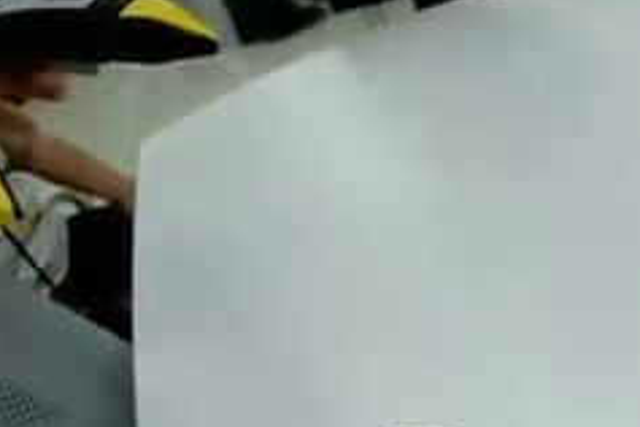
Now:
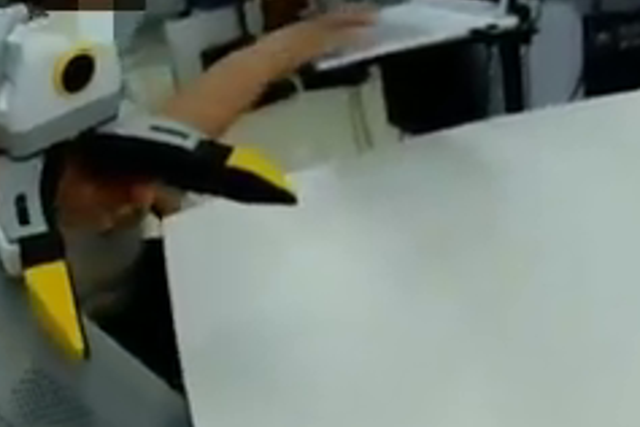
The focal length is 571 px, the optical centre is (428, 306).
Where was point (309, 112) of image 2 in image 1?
[329, 28]
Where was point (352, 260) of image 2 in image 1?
[351, 147]
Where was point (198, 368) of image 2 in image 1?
[151, 311]
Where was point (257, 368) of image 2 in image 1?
[221, 301]
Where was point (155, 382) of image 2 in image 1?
[95, 336]
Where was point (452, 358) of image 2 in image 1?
[486, 256]
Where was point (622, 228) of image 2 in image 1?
out of view
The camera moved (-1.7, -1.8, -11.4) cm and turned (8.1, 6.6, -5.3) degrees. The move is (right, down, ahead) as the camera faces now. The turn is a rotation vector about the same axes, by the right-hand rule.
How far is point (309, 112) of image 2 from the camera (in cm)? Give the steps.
In image 1: (329, 28)
Lens distortion: too large to triangulate
Depth by eye ~ 331.1 cm
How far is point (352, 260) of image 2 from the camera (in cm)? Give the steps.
In image 1: (351, 147)
Lens distortion: small
Without the rotation = (351, 147) rotated by (-8.1, -6.6, 5.3) degrees = (297, 220)
Parallax in x = 297 - 352 = -55 px
Pixels from centre = 297 - 428 = -131 px
Depth = (focal length * move right - pixels from centre * move ahead) / parallax = (571 * (-1.7) - (-131) * (-11.4)) / (-55) = (-970.7 - 1493.4) / (-55) = -2464.1 / (-55) = 44.8 cm
